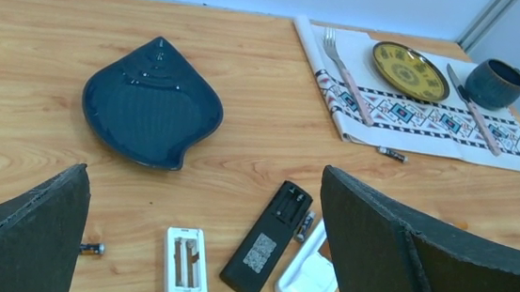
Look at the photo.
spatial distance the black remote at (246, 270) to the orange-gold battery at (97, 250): 0.140 metres
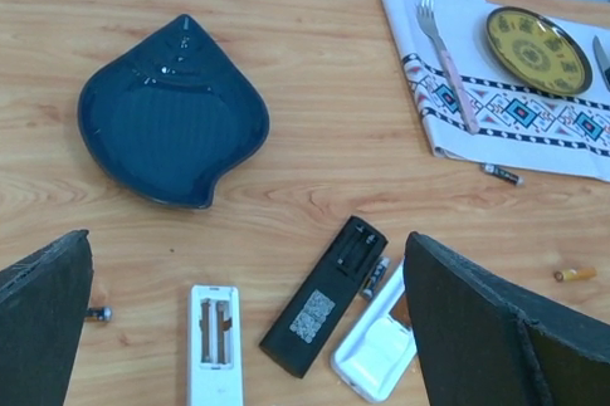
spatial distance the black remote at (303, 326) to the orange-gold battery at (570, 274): 0.282 metres
